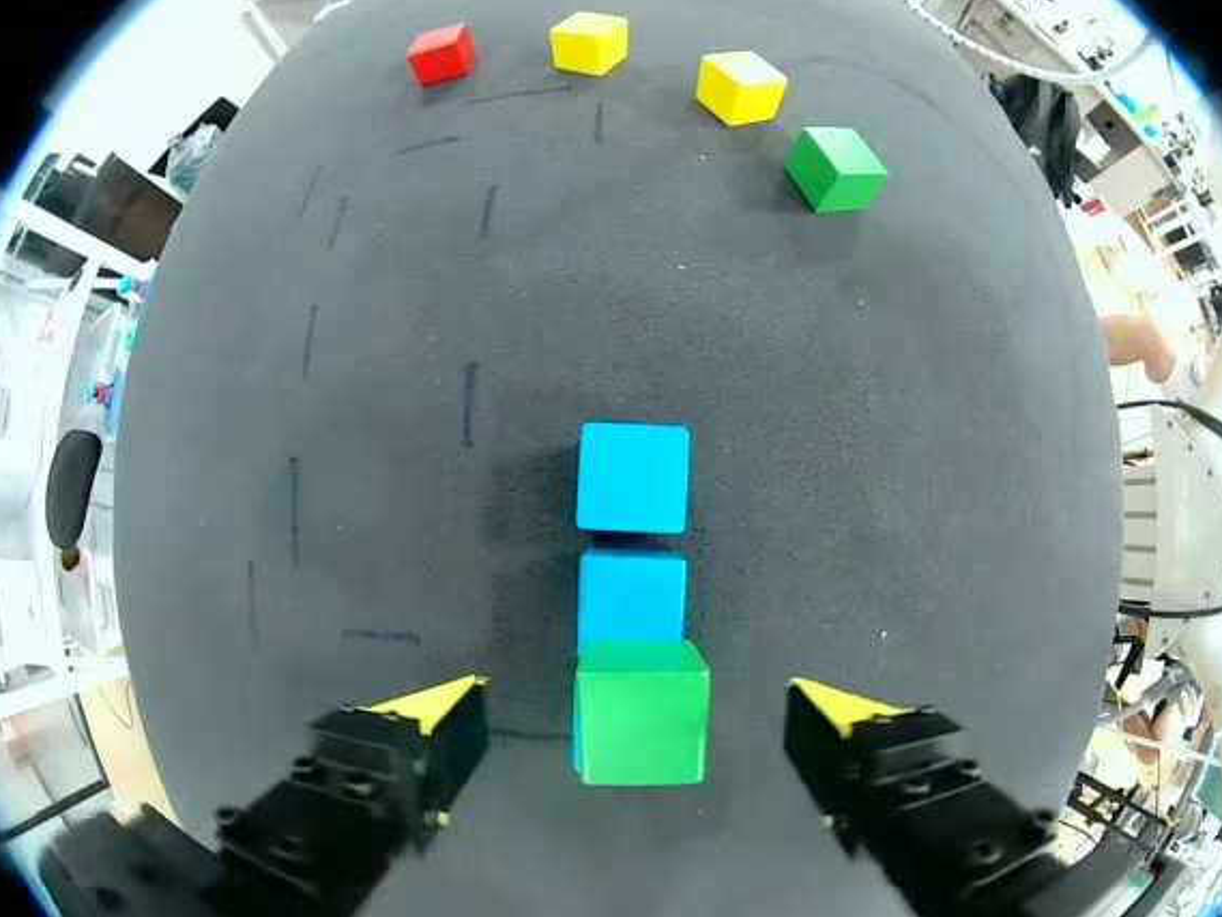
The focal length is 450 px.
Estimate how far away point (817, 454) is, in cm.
15.5
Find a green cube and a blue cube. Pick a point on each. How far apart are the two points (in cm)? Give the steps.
Green cube: pixel (638, 690), depth ≈ 9.6 cm
Blue cube: pixel (634, 464), depth ≈ 12.4 cm
Difference across the image ≈ 5.3 cm
Depth difference = 12.4 − 9.6 = 2.8 cm
Distance = √(difference across the image² + depth difference²) = √(5.3² + 2.8²) = 6.0 cm
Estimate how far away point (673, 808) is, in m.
0.154
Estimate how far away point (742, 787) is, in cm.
15.4
